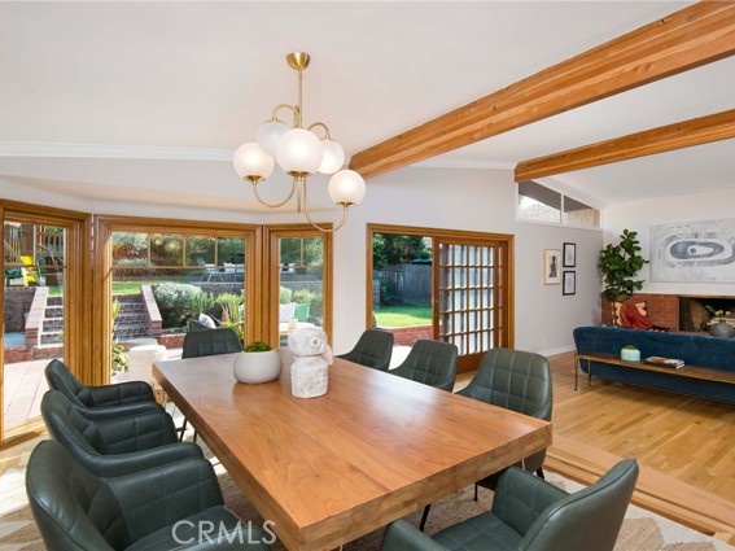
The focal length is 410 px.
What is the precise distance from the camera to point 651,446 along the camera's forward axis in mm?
3028

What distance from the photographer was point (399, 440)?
1.46 m

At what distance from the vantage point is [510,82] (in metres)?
2.52

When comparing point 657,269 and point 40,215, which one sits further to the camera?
point 657,269

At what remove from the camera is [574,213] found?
6797 millimetres

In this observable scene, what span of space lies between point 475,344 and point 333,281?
2.34m

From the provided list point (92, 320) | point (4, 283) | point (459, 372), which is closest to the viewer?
point (4, 283)

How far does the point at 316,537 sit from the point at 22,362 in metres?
3.63

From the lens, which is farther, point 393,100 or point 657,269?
point 657,269

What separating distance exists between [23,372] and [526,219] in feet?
19.6

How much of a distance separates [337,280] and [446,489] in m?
3.23

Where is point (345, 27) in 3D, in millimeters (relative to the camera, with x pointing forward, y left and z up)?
(1843, 96, 1115)

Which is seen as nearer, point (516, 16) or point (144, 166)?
point (516, 16)

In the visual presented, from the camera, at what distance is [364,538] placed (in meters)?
2.03

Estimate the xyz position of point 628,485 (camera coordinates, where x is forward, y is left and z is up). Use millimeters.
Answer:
(946, -621, -499)

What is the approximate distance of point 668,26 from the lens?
192cm

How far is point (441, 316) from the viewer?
17.1 feet

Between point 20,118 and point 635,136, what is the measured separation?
524cm

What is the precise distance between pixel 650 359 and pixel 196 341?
4.24 metres

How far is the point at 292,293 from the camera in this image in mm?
4605

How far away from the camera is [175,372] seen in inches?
99.6

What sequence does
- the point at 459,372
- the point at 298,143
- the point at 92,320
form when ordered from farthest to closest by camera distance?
1. the point at 459,372
2. the point at 92,320
3. the point at 298,143

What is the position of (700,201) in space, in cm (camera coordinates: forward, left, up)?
(633, -535, 119)
